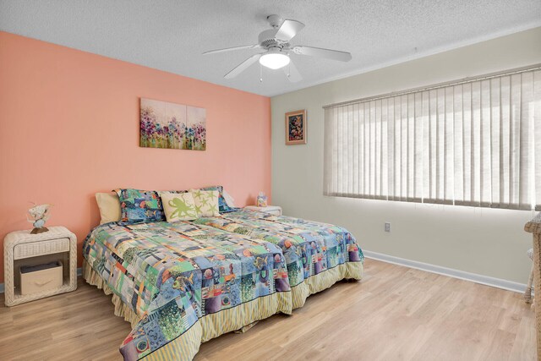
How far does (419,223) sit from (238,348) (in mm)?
2537

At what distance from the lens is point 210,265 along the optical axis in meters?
2.02

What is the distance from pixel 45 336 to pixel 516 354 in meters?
3.11

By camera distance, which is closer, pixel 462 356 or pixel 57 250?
pixel 462 356

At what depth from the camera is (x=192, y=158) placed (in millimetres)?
4184

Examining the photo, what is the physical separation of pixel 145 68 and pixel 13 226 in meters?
2.21

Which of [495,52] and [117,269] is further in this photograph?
[495,52]

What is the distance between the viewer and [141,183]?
3.71 meters

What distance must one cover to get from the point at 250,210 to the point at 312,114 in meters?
1.75

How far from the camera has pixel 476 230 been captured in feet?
10.00

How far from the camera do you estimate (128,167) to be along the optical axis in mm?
3602

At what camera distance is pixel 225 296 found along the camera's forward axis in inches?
80.1

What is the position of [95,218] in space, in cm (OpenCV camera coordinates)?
(-197, 43, 336)

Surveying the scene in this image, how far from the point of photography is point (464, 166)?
10.1 feet

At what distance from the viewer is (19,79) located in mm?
2881

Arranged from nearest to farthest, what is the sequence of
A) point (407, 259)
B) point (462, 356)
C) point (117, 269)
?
point (462, 356)
point (117, 269)
point (407, 259)

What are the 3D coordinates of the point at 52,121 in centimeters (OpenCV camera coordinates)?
(-224, -61, 307)

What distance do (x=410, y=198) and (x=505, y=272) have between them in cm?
112

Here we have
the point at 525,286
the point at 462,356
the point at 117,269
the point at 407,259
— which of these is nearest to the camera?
the point at 462,356

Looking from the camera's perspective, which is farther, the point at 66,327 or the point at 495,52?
the point at 495,52

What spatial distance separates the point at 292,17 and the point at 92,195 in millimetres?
2792

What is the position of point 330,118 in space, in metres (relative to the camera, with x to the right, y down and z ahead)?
(0.86, -0.89, 4.30)

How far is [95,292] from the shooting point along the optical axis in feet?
9.24
